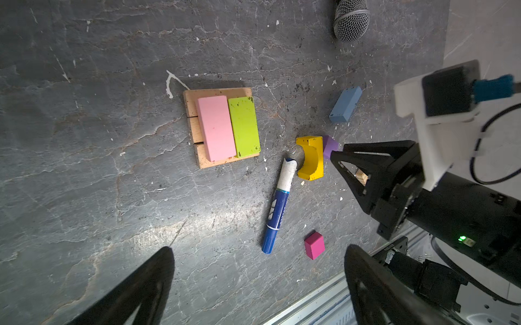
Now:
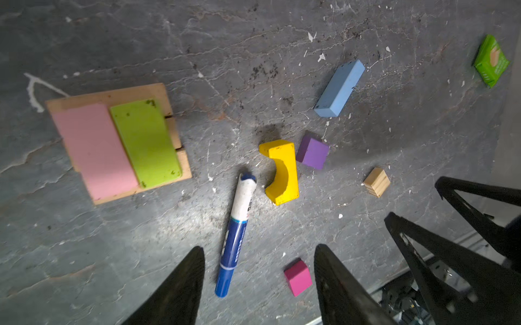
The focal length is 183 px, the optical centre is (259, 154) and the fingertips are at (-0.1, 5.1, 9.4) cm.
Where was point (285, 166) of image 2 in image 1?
[316, 152]
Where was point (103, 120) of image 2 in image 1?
[224, 107]
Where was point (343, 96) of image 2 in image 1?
[350, 108]
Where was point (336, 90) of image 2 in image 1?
[345, 104]
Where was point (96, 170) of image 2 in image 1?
[216, 139]
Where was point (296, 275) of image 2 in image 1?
[312, 244]
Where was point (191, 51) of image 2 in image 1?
[262, 68]
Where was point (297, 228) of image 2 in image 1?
[314, 205]
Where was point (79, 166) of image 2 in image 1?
[208, 135]
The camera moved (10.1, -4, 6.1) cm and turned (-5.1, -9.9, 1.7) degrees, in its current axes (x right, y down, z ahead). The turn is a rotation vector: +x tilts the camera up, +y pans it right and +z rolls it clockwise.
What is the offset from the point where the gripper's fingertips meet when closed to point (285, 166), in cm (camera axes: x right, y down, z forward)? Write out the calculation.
Same point in image 1: (316, 152)
Lens distortion: small
Without the rotation = (316, 152) rotated by (5.1, 9.9, -1.7) degrees = (353, 133)
Parallax in x = 353 - 285 = 68 px
Pixels from centre = 353 - 259 = 94 px
Depth = (focal length · move right - pixels from centre · move ahead) / parallax = (183 · 10.1 - 94 · 6.1) / 68 = (1848.3 - 573.4) / 68 = 1274.9 / 68 = 18.7 cm
Right of the camera = (x - centre x) · depth / focal length = (285 - 259) · 18.7 / 183 = 2.7 cm
Down from the camera = (y - centre y) · depth / focal length = (166 - 154) · 18.7 / 183 = 1.2 cm
Offset = (right, down, depth) - fingertips = (2.7, 1.2, 18.7) - (-0.1, 5.1, 9.4) = (2.8, -3.9, 9.3) cm
Is that point where the fingertips would close? no
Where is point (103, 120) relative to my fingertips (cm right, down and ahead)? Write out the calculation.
Same point in image 1: (224, 107)
Lens distortion: small
Without the rotation = (224, 107) rotated by (5.1, 9.9, -1.7) degrees = (254, 91)
Parallax in x = 254 - 103 = 151 px
Pixels from centre = 254 - 259 = -5 px
Depth = (focal length · move right - pixels from centre · move ahead) / parallax = (183 · 10.1 - (-5) · 6.1) / 151 = (1848.3 - (-30.5)) / 151 = 1878.8 / 151 = 12.4 cm
Right of the camera ≈ -10.7 cm
Down from the camera ≈ -2.1 cm
Offset = (right, down, depth) - fingertips = (-10.7, -2.1, 12.4) - (-0.1, 5.1, 9.4) = (-10.6, -7.2, 3.0) cm
Is that point where the fingertips would close? no
